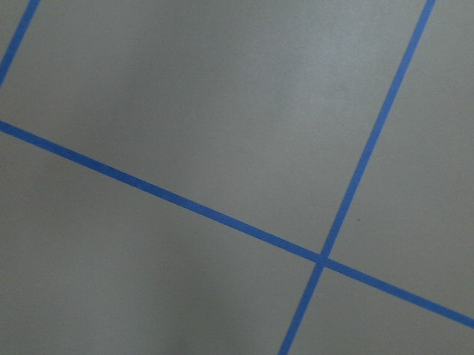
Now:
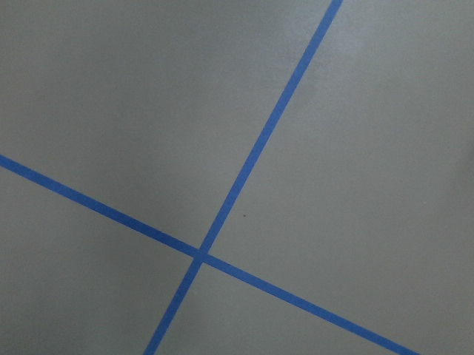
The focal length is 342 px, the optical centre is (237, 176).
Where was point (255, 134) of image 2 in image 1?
[362, 144]
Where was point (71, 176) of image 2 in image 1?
[202, 194]
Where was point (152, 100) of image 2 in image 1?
[269, 120]
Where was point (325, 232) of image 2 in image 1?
[435, 231]
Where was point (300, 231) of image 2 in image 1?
[411, 231]
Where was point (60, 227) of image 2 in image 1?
[194, 241]
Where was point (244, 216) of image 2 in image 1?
[359, 220]
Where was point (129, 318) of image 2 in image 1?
[261, 324]
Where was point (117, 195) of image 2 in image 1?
[243, 209]
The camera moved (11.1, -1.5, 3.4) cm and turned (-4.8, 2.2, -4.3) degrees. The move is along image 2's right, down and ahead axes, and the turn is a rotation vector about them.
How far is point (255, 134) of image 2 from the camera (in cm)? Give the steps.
Match in image 1: (362, 144)
Lens distortion: small
With the camera's turn undone = (362, 144) rotated by (4.8, -2.2, 4.3) degrees = (352, 124)
Shift in x = 352 - 255 = 97 px
Pixels from centre = 352 - 237 = 115 px
Depth = (focal length * move right - pixels from centre * move ahead) / shift = (342 * 11.1 - 115 * 3.4) / 97 = (3796.2 - 391) / 97 = 3405.2 / 97 = 35.1 cm
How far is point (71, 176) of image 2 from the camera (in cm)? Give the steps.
Match in image 1: (202, 194)
Lens distortion: small
With the camera's turn undone = (202, 194) rotated by (4.8, -2.2, 4.3) degrees = (189, 162)
Shift in x = 189 - 71 = 118 px
Pixels from centre = 189 - 237 = -48 px
Depth = (focal length * move right - pixels from centre * move ahead) / shift = (342 * 11.1 - (-48) * 3.4) / 118 = (3796.2 - (-163.2)) / 118 = 3959.4 / 118 = 33.6 cm
